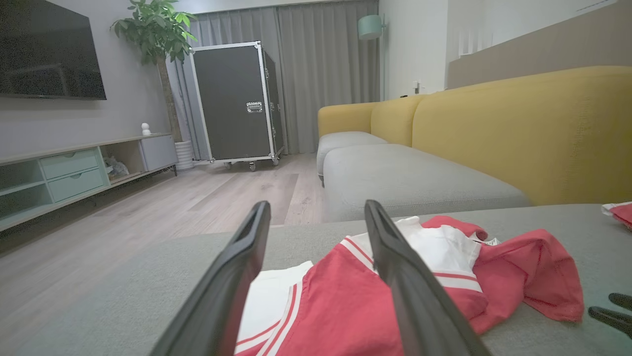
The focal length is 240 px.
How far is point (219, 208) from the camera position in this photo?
1671mm

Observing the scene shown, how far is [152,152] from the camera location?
2357 millimetres

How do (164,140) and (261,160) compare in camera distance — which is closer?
(164,140)

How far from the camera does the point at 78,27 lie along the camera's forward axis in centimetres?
185.1

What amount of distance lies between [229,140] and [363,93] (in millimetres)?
2059

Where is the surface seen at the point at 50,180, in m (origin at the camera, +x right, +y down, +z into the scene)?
(-1.652, -0.047, 1.417)

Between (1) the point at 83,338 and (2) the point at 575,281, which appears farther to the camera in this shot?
(1) the point at 83,338

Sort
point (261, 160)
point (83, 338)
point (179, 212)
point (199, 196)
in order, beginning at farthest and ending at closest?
point (261, 160) > point (199, 196) > point (179, 212) > point (83, 338)

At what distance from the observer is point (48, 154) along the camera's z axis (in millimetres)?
1382

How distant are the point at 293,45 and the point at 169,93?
5.754 feet

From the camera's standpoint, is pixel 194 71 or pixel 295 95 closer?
pixel 194 71

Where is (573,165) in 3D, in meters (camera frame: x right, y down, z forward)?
(0.673, -0.059, 0.597)

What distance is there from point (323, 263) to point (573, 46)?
4.088ft

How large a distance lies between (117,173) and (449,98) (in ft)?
8.72

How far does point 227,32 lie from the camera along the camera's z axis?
329.8 cm

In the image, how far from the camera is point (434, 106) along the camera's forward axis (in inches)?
51.88

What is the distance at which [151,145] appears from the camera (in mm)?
2347

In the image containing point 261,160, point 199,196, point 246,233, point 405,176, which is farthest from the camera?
point 261,160

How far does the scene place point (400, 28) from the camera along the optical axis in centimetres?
253.8

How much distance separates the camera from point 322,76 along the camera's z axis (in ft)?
11.32

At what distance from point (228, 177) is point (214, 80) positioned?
3.246ft

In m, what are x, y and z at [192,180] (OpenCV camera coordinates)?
(-1.278, -0.080, 2.490)

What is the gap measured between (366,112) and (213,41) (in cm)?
241.4
